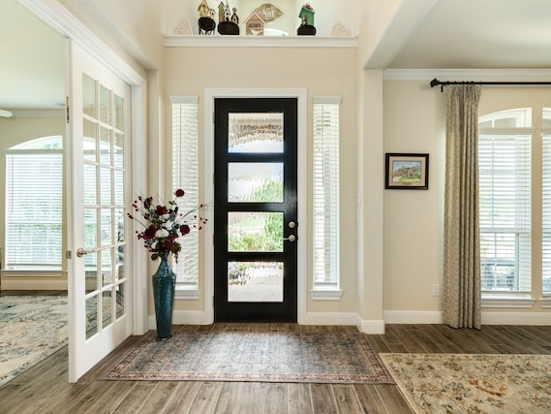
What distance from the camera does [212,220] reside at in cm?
363

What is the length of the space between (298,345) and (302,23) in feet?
10.7

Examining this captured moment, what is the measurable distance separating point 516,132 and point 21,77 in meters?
5.69

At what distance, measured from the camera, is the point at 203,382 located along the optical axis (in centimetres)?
247

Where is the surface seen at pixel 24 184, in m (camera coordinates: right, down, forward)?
(-3.89, -0.35, 5.43)

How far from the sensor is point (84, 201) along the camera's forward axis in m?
2.56

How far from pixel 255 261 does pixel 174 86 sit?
201cm

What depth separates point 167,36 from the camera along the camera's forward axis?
354 centimetres

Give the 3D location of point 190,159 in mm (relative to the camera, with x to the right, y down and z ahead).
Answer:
(-894, -499, 3633)

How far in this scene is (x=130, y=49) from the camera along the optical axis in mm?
2993

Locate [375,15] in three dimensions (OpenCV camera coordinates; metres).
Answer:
(0.84, -1.61, 2.88)

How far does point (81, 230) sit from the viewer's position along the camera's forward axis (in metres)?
2.50

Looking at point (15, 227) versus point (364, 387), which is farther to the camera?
point (15, 227)

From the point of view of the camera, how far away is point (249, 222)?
3663 millimetres

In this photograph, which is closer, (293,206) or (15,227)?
(293,206)

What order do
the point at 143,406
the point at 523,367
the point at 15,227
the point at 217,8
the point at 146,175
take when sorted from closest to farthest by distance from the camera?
the point at 143,406 < the point at 523,367 < the point at 146,175 < the point at 217,8 < the point at 15,227

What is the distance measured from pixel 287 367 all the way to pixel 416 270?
1839mm

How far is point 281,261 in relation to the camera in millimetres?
3646

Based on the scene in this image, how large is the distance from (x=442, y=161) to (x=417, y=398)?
2.41m

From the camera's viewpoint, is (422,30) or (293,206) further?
(293,206)

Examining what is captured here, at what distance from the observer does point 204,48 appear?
11.8 ft

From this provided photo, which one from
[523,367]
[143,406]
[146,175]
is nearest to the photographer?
[143,406]

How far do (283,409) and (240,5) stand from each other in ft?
15.5
